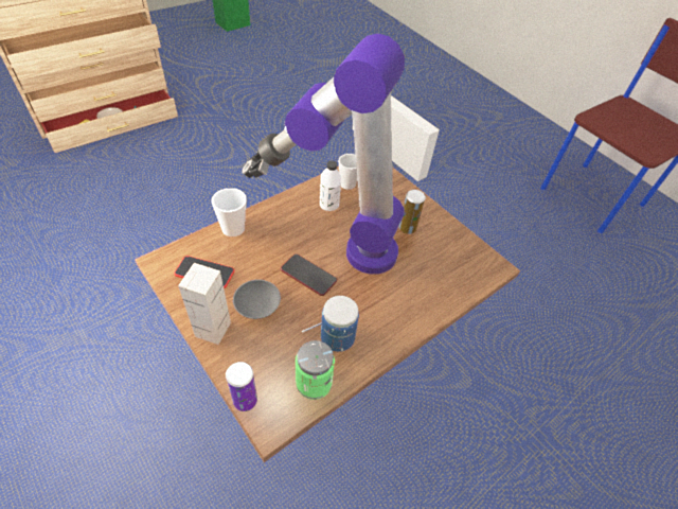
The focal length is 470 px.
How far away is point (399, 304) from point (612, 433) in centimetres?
115.3

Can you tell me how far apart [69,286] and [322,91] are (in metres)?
1.60

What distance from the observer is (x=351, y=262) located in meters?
1.30

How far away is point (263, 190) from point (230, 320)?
1.43m

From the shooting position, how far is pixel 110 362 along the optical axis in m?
1.83

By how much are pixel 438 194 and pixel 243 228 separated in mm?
1478

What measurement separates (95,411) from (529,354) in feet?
5.54

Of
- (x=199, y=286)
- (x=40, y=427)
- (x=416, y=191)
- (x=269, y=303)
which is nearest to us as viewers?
(x=199, y=286)

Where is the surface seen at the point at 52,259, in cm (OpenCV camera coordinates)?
(-128.3, 2.1, 212.6)

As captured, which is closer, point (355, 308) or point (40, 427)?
point (355, 308)

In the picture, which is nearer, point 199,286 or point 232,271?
point 199,286

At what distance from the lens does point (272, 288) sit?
3.993 feet

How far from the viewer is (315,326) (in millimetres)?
1168

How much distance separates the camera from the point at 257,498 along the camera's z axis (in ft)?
5.11

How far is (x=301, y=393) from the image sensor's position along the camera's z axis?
1.05m

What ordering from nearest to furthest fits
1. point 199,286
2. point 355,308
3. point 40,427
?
point 199,286
point 355,308
point 40,427

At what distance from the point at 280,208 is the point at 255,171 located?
241 millimetres

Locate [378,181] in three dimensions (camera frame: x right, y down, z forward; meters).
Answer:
(0.091, -0.166, 1.089)

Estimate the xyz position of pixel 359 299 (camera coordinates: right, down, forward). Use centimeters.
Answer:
(5.4, 11.7, 123.7)

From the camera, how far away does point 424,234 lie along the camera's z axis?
1.40m

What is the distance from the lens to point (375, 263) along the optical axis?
1.27 m

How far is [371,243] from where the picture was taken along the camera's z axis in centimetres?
121.2
